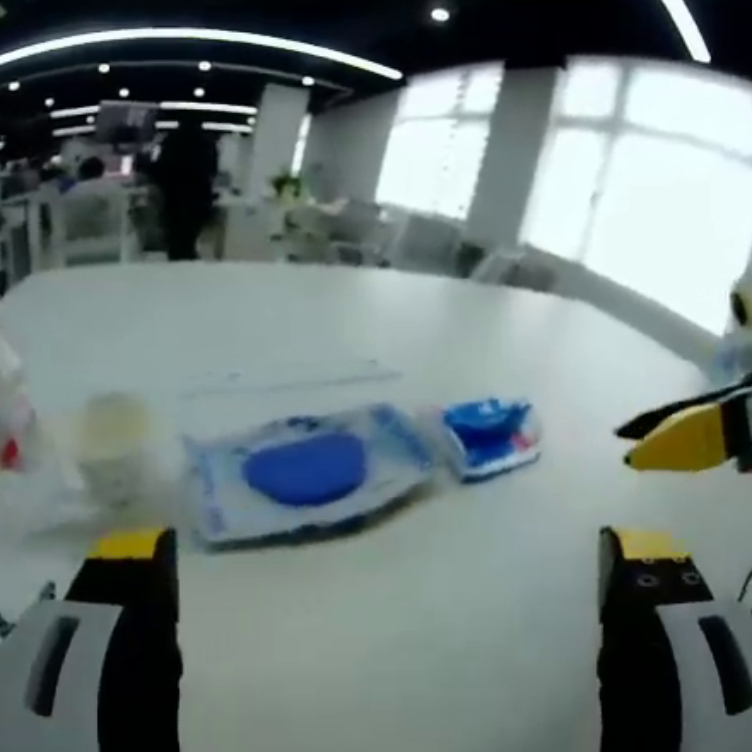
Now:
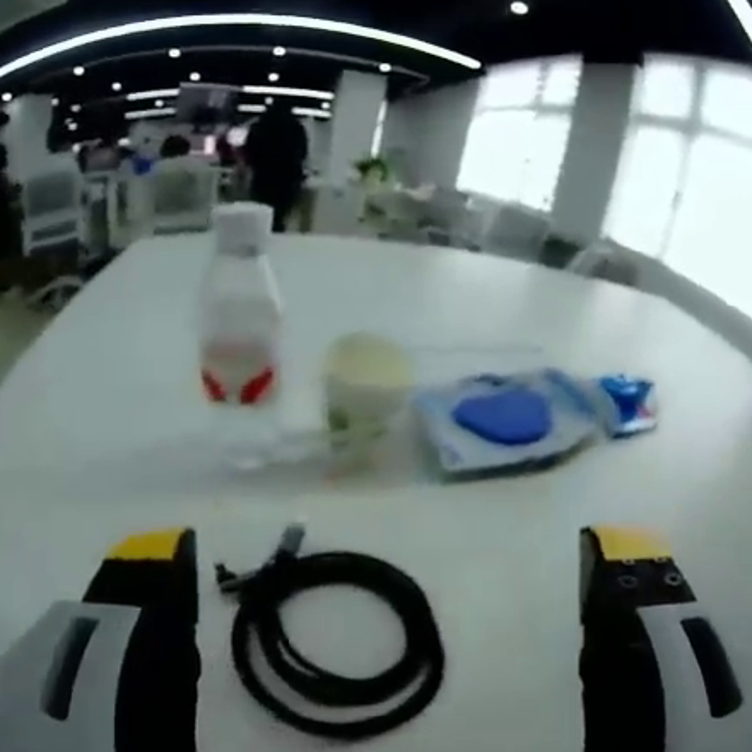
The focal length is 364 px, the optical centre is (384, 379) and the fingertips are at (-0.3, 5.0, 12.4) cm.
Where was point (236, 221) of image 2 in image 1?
out of view
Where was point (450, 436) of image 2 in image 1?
[224, 499]
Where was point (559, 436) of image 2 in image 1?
[376, 489]
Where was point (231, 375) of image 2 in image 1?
out of view
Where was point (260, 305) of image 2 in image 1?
out of view
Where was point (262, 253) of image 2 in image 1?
out of view
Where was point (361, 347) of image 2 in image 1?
[104, 411]
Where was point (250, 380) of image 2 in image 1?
[1, 449]
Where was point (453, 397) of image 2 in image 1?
[252, 447]
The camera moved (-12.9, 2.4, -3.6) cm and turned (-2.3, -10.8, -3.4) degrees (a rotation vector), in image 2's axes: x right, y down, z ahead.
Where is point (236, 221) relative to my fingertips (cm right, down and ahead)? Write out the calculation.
Same point in image 1: out of view, so can't triangulate
Estimated depth ≈ 16.0 cm
Right of the camera ≈ -7.5 cm
Down from the camera ≈ -7.9 cm
From the fingertips = (right, down, depth) - fingertips = (-7.5, -7.9, 16.0) - (-0.3, 5.0, 12.4) = (-7.2, -12.9, 3.6) cm
Is that point where the fingertips would close? no
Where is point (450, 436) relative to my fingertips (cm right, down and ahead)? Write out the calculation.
Same point in image 1: (224, 499)
Lens distortion: too large to triangulate
Estimated depth ≈ 30.2 cm
Right of the camera ≈ 5.5 cm
Down from the camera ≈ 4.9 cm
From the fingertips = (right, down, depth) - fingertips = (5.5, 4.9, 30.2) - (-0.3, 5.0, 12.4) = (5.8, -0.1, 17.8) cm
Is that point where the fingertips would close? no
